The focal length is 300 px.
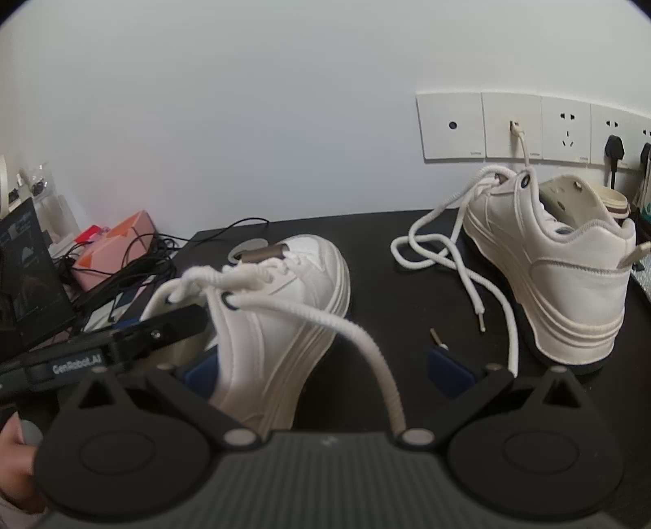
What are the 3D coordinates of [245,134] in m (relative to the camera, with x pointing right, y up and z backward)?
(-0.124, 0.216, -0.410)

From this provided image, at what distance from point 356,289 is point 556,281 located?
187 mm

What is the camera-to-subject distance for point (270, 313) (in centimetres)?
14.9

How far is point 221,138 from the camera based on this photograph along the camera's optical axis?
1.382 ft

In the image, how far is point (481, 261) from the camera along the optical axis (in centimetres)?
28.3

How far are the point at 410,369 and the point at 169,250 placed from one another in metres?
0.530

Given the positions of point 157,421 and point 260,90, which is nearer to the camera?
point 157,421

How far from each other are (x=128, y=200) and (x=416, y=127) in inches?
23.41

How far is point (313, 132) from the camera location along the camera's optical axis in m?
0.387

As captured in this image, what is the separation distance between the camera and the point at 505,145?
1.046ft

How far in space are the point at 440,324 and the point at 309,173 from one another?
29.6 centimetres

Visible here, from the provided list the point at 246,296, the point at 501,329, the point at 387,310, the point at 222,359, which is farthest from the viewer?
the point at 387,310

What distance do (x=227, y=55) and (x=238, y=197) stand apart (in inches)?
9.45

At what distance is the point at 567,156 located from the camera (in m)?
0.292

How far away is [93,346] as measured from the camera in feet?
0.356

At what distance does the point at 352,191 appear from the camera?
0.429 meters

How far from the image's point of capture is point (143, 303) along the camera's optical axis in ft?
1.202

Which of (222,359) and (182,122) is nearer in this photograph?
(222,359)

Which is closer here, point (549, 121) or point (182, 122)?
point (549, 121)

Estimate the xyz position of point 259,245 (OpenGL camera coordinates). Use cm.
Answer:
(-9.5, 4.5, -41.4)

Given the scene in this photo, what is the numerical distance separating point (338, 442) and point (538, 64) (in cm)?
44.4

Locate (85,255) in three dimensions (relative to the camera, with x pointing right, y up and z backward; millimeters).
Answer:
(-474, 42, -450)

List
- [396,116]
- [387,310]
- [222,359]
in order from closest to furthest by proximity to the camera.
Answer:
[222,359]
[387,310]
[396,116]
